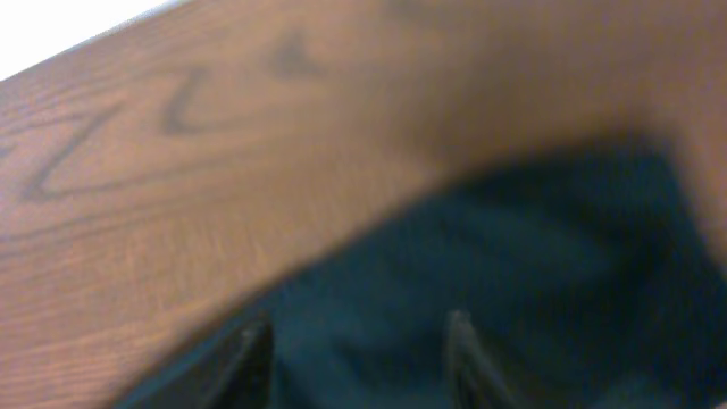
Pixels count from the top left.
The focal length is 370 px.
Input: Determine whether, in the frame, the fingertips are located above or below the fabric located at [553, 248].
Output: Below.
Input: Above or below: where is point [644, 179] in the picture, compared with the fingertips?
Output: Above.
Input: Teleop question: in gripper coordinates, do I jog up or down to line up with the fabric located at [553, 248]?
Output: Down.
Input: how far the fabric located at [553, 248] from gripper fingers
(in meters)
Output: About 0.132 m.
